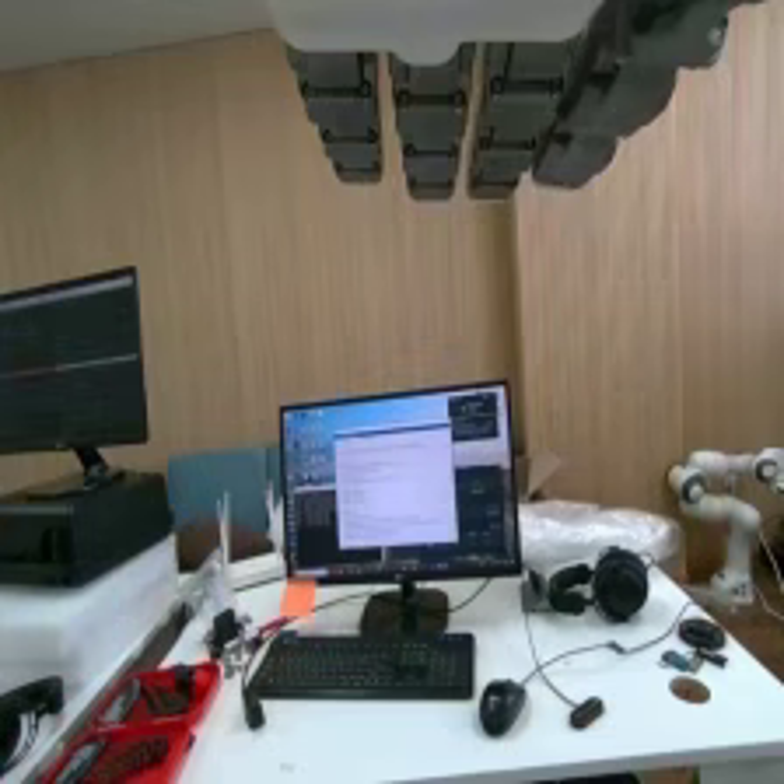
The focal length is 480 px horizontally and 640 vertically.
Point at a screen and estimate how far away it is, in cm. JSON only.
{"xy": [397, 491], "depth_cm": 108.8}
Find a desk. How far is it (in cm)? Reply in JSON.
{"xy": [351, 726], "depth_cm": 82.3}
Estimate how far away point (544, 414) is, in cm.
253.8
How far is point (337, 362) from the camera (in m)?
2.758
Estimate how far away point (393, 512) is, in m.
1.087
